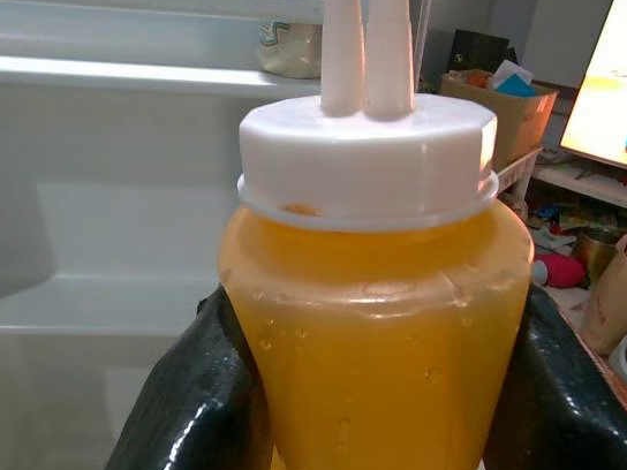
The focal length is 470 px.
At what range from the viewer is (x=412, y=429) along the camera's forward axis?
6.4 centimetres

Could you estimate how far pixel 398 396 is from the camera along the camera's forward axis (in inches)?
2.37

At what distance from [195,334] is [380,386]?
0.086 feet

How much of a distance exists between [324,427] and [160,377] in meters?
0.023

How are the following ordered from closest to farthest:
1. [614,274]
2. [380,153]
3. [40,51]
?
[380,153]
[40,51]
[614,274]

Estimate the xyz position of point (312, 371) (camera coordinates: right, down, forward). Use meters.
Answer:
(0.000, 0.018, 0.060)

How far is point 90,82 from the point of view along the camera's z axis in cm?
28.9

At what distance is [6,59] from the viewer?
28.7 cm

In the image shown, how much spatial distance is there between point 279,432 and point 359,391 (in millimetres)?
17

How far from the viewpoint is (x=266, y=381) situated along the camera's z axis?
6.5 centimetres

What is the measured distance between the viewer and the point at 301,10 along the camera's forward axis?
271 mm

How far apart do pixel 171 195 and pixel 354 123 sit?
360 mm

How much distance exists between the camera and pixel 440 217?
0.060m

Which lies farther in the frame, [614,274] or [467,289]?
[614,274]

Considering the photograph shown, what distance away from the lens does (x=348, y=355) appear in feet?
0.188

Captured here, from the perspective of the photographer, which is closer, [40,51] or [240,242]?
[240,242]

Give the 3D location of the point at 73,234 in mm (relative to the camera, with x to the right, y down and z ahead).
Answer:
(-211, 0, 419)

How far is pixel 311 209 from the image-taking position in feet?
0.194

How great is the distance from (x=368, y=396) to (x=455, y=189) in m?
0.029

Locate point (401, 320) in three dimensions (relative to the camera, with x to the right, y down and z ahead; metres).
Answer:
(0.011, 0.010, 0.056)

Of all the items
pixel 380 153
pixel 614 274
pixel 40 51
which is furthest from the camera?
pixel 614 274

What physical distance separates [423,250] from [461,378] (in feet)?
0.059
